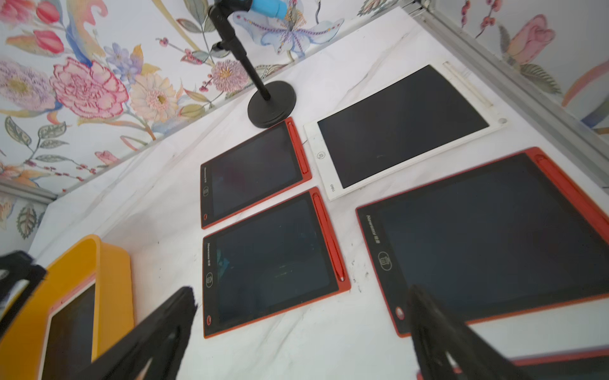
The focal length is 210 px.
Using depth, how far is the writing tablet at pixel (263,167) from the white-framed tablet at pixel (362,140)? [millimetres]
About 182 mm.

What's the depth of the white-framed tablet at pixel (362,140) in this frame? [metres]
Approximately 0.347 m.

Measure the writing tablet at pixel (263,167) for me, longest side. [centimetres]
Roughly 22.4 cm.

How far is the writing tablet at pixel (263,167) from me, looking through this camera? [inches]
Its depth is about 15.7 in.

